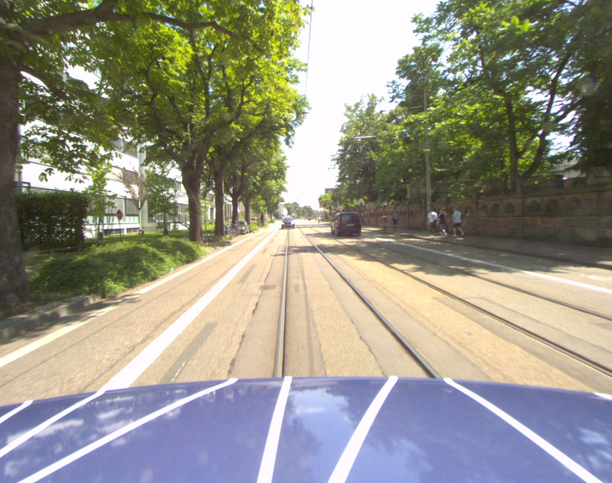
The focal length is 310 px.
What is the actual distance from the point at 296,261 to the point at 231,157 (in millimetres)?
12278

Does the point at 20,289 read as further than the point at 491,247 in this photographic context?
No

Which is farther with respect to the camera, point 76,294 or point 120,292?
point 120,292

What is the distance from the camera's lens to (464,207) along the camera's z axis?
19.8 meters

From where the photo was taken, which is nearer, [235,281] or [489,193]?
[235,281]

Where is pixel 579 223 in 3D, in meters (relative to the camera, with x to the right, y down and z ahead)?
(10.15, -0.72, 12.24)

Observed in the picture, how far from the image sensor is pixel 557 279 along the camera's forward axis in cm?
821

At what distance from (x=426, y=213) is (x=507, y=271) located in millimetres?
16795

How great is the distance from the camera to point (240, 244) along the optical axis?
20470 mm

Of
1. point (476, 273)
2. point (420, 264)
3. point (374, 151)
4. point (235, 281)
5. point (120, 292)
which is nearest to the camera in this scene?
point (120, 292)

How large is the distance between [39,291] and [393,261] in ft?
33.7

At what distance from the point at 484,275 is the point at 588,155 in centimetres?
1587

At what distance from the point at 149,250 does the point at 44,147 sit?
14.2ft

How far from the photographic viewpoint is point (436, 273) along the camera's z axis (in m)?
9.24

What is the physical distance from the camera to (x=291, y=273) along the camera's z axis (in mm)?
9204

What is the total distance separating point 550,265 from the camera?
10.5m

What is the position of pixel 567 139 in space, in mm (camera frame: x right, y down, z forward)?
(13327, -5280, 16460)

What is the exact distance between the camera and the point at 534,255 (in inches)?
465

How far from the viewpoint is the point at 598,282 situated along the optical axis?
7.91 meters

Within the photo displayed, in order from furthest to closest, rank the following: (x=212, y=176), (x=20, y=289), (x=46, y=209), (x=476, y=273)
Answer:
1. (x=212, y=176)
2. (x=46, y=209)
3. (x=476, y=273)
4. (x=20, y=289)

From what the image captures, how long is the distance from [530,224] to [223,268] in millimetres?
13662

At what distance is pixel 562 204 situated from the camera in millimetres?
12967

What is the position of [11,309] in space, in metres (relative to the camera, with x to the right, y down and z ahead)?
(-5.07, 1.17, 5.13)
